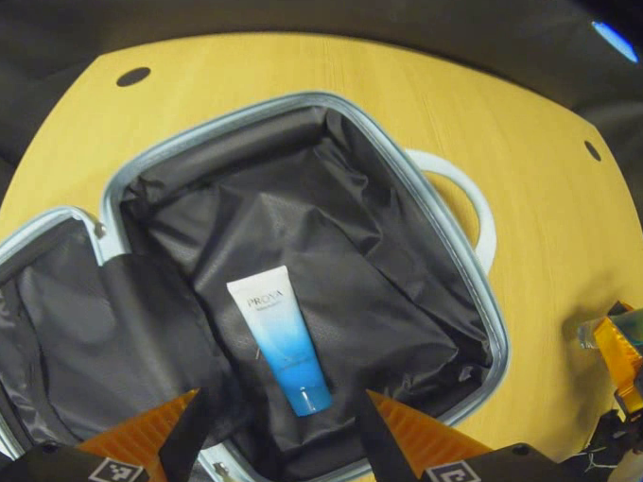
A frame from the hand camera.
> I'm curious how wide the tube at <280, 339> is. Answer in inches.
About 1.6 in.
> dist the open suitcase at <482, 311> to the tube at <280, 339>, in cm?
About 15.2 cm.
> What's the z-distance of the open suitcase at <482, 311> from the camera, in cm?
About 18.0 cm.
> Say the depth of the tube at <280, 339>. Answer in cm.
About 22.4 cm.
